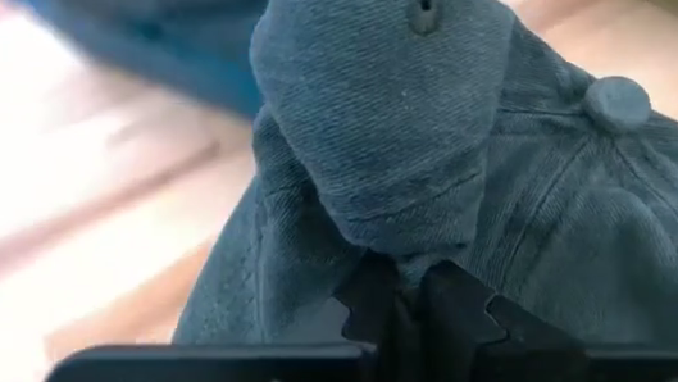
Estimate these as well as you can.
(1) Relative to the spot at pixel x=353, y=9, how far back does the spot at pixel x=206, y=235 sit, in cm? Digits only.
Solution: 15.7
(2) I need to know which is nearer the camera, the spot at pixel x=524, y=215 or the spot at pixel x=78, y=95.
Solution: spot at pixel x=524, y=215
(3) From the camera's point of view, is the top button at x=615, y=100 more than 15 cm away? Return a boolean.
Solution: false
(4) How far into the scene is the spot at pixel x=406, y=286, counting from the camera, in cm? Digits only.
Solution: 9.0
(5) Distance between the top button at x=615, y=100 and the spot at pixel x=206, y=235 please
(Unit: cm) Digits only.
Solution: 20.6
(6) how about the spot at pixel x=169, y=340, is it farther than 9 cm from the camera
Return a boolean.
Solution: true
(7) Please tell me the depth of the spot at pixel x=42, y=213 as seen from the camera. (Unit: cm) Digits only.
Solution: 24.9
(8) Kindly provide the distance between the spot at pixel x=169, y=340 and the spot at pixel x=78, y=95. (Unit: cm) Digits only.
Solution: 16.9
